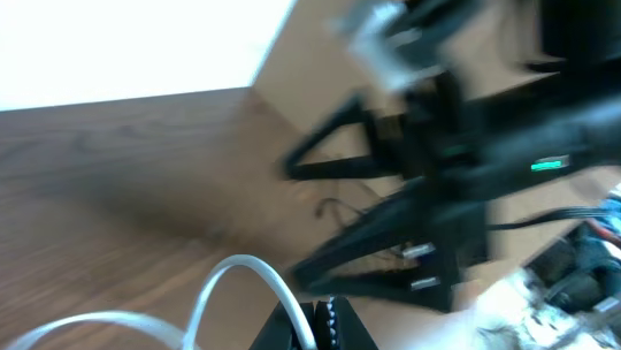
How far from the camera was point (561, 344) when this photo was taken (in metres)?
2.383

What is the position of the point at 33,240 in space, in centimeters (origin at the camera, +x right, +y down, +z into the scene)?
(-30.0, 7.1, 40.3)

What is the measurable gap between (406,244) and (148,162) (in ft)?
1.731

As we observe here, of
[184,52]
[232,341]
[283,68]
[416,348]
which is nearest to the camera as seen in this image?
[232,341]

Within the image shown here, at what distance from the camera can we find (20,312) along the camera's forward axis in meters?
0.345

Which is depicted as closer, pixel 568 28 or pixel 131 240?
pixel 568 28

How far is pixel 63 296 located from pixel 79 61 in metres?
0.352

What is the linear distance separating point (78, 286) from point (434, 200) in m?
0.395

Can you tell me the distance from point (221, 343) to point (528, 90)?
403 mm

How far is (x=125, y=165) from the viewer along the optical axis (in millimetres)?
562

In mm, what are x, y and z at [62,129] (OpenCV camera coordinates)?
(-360, -66, 545)

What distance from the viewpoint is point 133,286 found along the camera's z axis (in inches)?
16.76

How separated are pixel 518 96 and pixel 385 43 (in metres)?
0.087

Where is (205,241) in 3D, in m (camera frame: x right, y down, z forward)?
(-0.152, 0.095, 0.538)

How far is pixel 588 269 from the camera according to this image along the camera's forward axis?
2332 millimetres

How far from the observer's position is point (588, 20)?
164mm

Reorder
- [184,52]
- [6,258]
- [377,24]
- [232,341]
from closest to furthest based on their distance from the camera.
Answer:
[377,24] → [6,258] → [232,341] → [184,52]

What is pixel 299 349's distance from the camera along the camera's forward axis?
7.5 cm

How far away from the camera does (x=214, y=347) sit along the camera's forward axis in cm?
42.4

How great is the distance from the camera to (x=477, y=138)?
178mm

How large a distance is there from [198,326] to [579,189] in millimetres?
785

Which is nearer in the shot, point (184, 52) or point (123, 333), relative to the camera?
point (123, 333)

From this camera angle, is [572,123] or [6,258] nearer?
[572,123]
